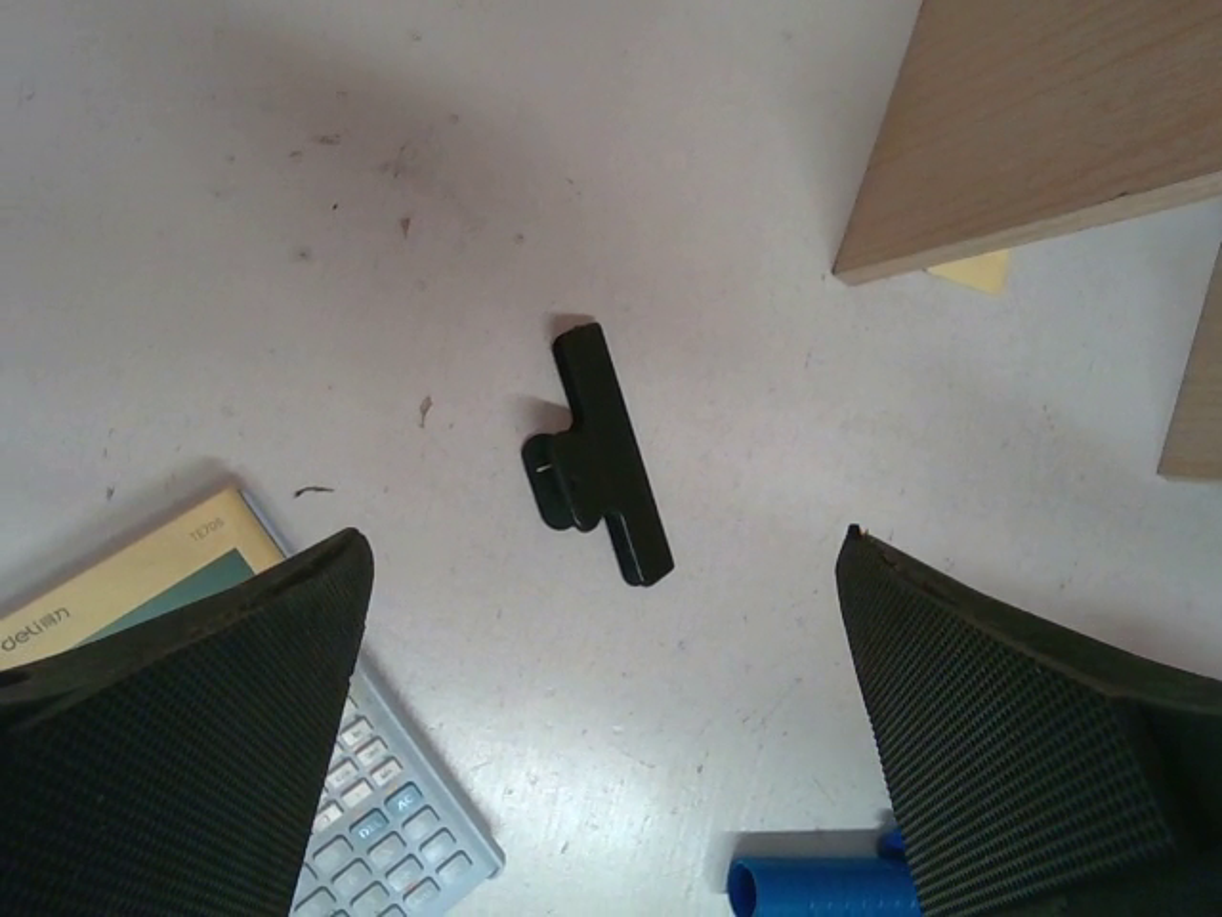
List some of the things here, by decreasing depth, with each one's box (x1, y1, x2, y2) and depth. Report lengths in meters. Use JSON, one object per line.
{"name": "yellow sticky note", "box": [928, 250, 1010, 294], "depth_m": 0.360}
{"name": "black bag clip", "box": [523, 323, 674, 586], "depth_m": 0.269}
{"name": "desktop calculator", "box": [290, 659, 504, 917], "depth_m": 0.246}

